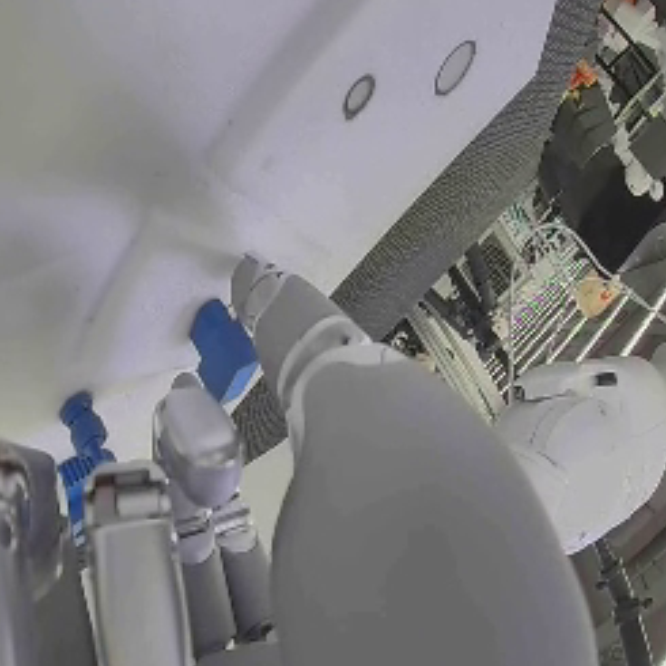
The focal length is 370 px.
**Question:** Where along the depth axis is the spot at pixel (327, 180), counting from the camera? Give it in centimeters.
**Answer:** Relative to the camera, the spot at pixel (327, 180) sits at a depth of 14.5 centimeters.

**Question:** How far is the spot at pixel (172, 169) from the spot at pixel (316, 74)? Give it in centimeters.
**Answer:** From the spot at pixel (172, 169) to the spot at pixel (316, 74) it is 4.5 centimeters.

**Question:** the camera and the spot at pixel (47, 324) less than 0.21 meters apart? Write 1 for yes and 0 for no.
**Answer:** 1

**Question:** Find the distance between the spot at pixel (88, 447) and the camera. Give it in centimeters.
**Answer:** The distance from the camera to the spot at pixel (88, 447) is 11.7 centimeters.

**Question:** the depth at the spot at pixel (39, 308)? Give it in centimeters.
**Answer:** From the viewpoint of this photo, the spot at pixel (39, 308) is 8.1 centimeters away.

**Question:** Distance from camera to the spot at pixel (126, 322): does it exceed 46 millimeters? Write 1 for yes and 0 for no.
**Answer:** 1

